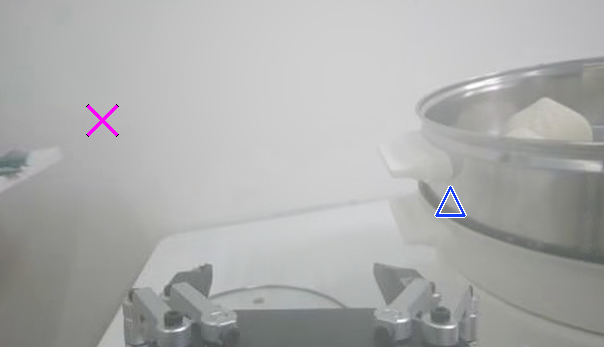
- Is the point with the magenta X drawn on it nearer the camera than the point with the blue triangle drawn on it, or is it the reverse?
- The point with the blue triangle drawn on it.
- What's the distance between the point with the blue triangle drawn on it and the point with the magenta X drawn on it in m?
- Approximately 0.577 m.
